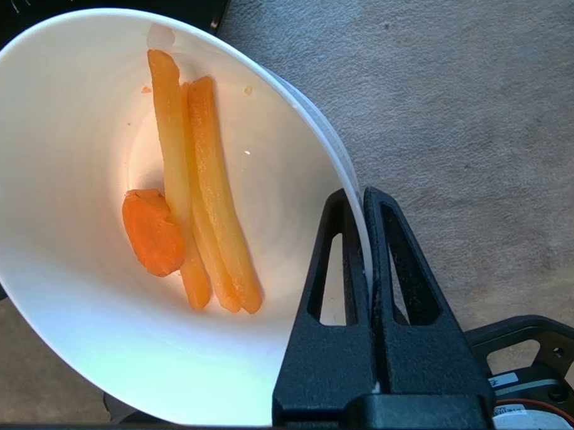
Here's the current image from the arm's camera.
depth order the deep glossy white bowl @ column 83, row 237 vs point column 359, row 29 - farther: Point column 359, row 29
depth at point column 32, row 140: 12.8 cm
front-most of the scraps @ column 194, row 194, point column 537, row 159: The scraps @ column 194, row 194
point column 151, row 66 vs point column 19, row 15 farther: Point column 19, row 15
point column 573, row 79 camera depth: 62.1 cm
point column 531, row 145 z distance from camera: 65.9 cm
